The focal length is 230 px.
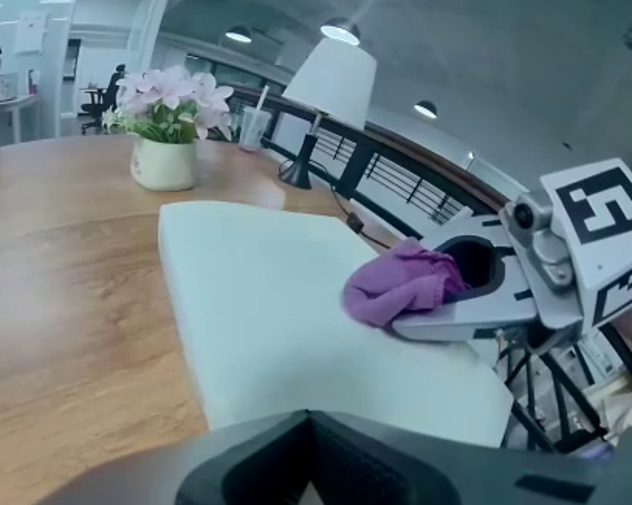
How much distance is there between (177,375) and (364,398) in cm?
12.9

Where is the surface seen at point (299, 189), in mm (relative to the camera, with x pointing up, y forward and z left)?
(165, 613, 42)

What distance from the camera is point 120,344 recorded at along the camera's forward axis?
0.132m

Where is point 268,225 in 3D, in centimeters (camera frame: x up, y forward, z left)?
(2.8, 23.5, 4.7)

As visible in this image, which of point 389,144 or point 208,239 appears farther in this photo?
point 389,144

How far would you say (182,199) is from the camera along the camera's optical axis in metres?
0.348

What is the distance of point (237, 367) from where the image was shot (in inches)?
4.41

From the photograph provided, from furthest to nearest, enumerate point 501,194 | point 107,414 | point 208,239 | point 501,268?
point 501,194 > point 208,239 > point 501,268 > point 107,414

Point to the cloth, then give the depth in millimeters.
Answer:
[401, 282], 158 millimeters

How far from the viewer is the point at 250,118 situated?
27.68 inches

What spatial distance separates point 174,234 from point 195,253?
31 mm

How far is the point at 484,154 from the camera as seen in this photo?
421.8 cm

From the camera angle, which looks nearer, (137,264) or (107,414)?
(107,414)

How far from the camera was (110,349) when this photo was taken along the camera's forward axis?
0.126 metres

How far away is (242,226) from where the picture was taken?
212mm

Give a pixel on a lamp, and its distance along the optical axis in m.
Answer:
(332, 84), 0.487 m

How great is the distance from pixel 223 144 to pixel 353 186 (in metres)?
0.475

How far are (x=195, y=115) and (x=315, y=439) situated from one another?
1.326 ft

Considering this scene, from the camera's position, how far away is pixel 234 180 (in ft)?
1.632
